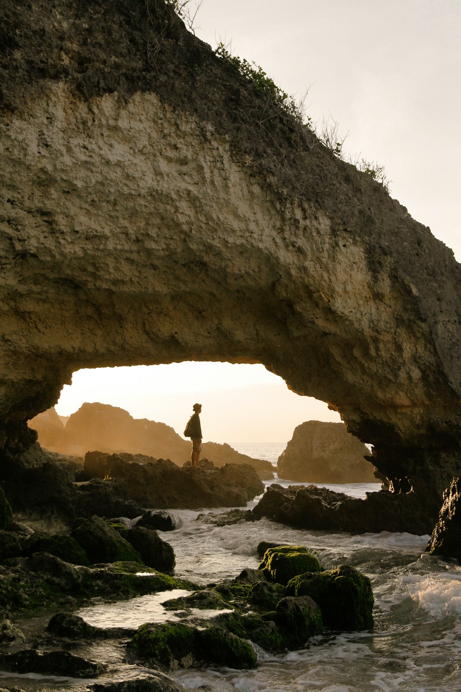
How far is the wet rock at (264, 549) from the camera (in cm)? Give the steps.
Endpoints: (259, 557), (280, 544)
Physical size ~ 37.2 cm
Size in the image = sqrt((280 - 259)**2 + (557 - 544)**2) = 25 px
Focal length ~ 560 px
Depth = focal length * physical size / size in the image = 560 * 37.2 / 25 = 833.3 cm
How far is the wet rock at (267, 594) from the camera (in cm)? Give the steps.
Endpoints: (248, 596), (286, 596)
Physical size ~ 38.7 cm
Size in the image = 286 - 248 = 38 px
Depth = focal length * physical size / size in the image = 560 * 38.7 / 38 = 570.3 cm
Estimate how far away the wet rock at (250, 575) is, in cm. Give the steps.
Endpoints: (235, 576), (265, 580)
Physical size ~ 34.4 cm
Size in the image = sqrt((265 - 235)**2 + (580 - 576)**2) = 30 px
Depth = focal length * physical size / size in the image = 560 * 34.4 / 30 = 642.1 cm
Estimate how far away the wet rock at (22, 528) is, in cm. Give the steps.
Endpoints: (9, 524), (32, 534)
Physical size ~ 32.5 cm
Size in the image = sqrt((32 - 9)**2 + (534 - 524)**2) = 25 px
Depth = focal length * physical size / size in the image = 560 * 32.5 / 25 = 728.0 cm
